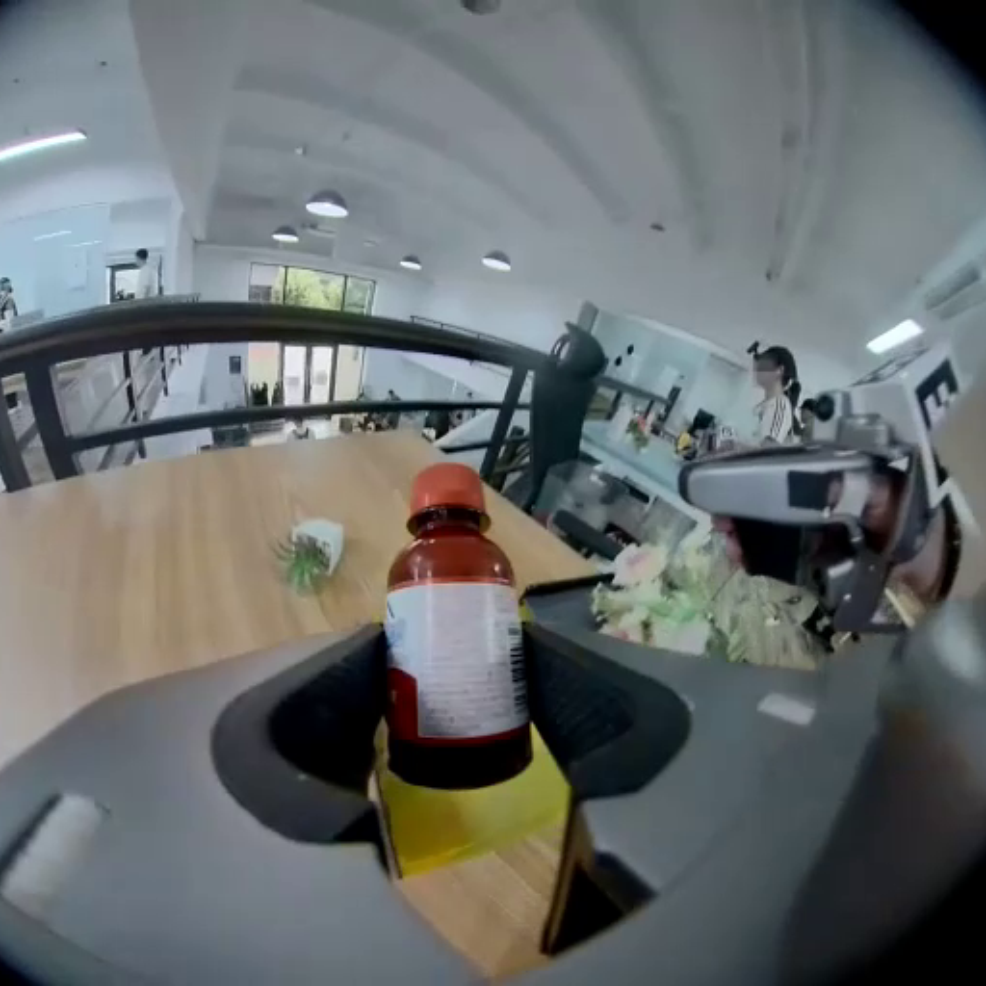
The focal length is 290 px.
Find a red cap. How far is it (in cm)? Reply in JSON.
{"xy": [449, 495], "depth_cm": 10.3}
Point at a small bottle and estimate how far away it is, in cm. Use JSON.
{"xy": [453, 648], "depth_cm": 7.4}
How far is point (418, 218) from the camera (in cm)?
466.9
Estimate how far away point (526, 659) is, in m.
0.09
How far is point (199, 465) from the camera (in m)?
0.42
